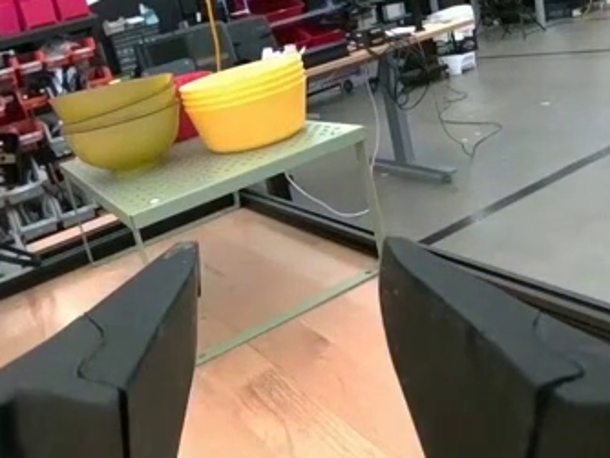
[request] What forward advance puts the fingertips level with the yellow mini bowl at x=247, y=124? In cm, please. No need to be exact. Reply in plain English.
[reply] The yellow mini bowl at x=247, y=124: 36 centimetres.
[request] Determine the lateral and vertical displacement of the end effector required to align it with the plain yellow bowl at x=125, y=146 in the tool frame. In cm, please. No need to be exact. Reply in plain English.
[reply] Move 10 centimetres left and 12 centimetres down.
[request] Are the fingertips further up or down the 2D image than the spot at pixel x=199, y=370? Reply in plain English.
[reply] In the 2D image, the fingertips appear further up.
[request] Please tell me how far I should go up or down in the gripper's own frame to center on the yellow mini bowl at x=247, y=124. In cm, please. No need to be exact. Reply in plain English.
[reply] It's 8 centimetres down.
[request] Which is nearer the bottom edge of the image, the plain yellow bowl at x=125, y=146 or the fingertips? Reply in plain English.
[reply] The fingertips are closer to the bottom edge than the plain yellow bowl at x=125, y=146.
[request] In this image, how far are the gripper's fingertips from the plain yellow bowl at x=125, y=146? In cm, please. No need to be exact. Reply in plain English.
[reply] I'd put it at 43 centimetres.
